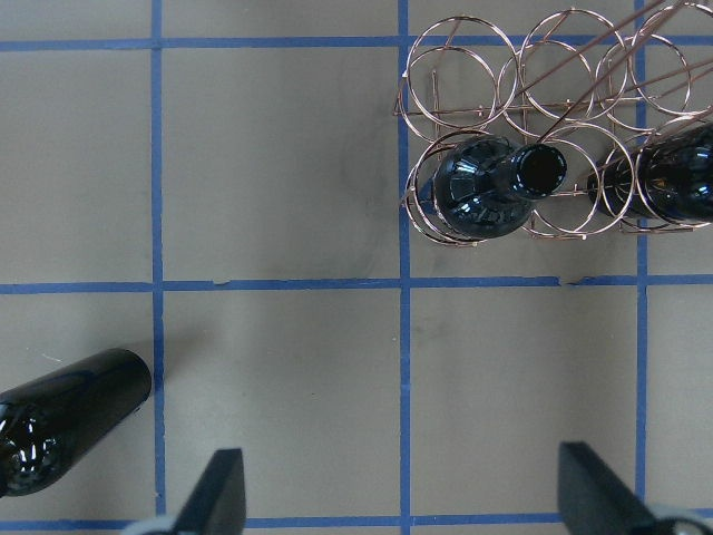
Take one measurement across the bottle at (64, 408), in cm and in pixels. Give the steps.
True span ≈ 6.4 cm
Edges: (50, 374), (83, 454)
Span in pixels = sqrt((83 - 50)^2 + (454 - 374)^2) = 87 px
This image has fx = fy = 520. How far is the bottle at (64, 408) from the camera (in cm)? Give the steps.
Depth = focal length * true span / span in pixels = 520 * 6.4 / 87 = 38.3 cm
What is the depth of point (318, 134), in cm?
50.9
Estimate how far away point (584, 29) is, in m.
0.513
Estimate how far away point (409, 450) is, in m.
0.517
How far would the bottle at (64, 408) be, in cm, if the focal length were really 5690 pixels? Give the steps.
Depth = focal length * true span / span in pixels = 5690 * 6.4 / 87 = 418.6 cm
